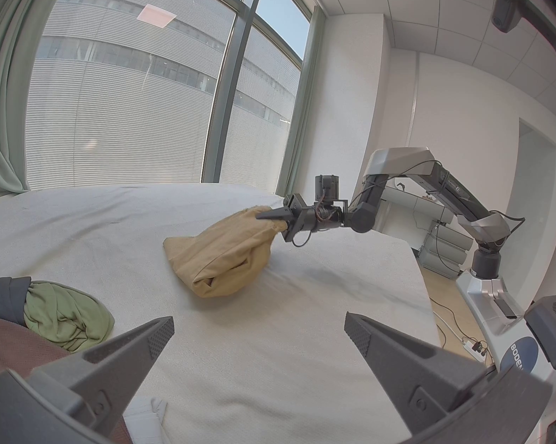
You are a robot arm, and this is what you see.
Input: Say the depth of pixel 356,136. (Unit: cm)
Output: Measured from the camera, pixel 356,136 is 187.9 centimeters away.
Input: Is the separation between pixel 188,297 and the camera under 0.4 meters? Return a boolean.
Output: True
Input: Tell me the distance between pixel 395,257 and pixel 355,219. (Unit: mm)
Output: The distance separating pixel 395,257 and pixel 355,219 is roughly 517 millimeters.
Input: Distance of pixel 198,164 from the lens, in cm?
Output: The distance between the lens and pixel 198,164 is 140.0 centimeters.
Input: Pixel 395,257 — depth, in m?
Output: The z-distance from the camera to pixel 395,257 is 0.749 meters.
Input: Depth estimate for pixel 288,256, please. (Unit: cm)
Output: The estimated depth of pixel 288,256 from the camera is 51.0 centimeters.
